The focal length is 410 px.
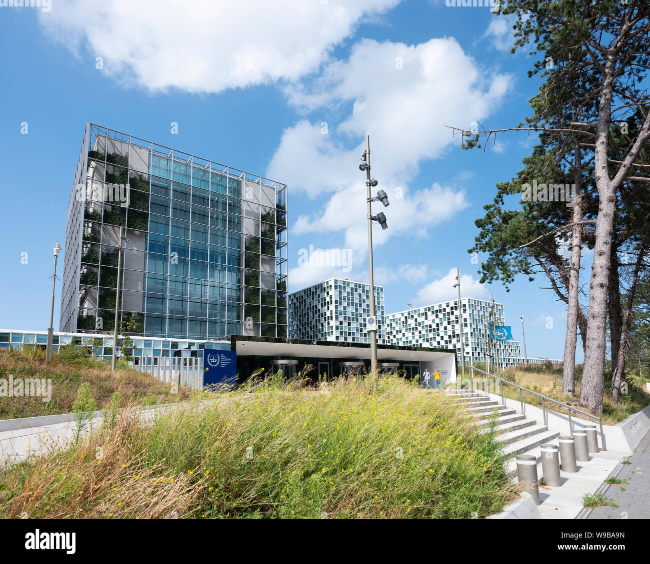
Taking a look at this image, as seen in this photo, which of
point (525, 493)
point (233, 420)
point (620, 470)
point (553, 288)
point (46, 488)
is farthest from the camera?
point (553, 288)

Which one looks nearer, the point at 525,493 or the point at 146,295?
the point at 525,493

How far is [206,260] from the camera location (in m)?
48.1

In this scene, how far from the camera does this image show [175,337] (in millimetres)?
43938

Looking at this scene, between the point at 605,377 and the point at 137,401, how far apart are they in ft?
95.7

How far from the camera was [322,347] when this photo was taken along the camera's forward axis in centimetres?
2058

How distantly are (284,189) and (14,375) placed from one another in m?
48.5

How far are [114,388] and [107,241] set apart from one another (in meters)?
34.7

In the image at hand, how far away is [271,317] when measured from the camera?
51.1 m

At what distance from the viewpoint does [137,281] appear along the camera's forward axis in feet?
140

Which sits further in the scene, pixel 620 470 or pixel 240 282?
pixel 240 282

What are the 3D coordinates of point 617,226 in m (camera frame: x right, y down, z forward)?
(14.84, -2.84, 20.91)

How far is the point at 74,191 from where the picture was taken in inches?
2110

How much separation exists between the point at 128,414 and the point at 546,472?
759 centimetres

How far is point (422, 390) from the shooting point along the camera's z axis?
928 cm

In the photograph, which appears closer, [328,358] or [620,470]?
[620,470]

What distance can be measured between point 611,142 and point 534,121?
3.52m

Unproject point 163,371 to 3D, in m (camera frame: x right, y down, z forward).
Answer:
(-5.84, 3.24, 14.91)

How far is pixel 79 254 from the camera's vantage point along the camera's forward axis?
40031mm

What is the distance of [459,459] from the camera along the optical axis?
5.88 meters

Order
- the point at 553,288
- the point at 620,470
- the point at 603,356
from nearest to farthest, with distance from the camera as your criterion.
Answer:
the point at 620,470 → the point at 603,356 → the point at 553,288

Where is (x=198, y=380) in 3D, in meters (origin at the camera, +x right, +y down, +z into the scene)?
(-4.41, 3.43, 14.34)
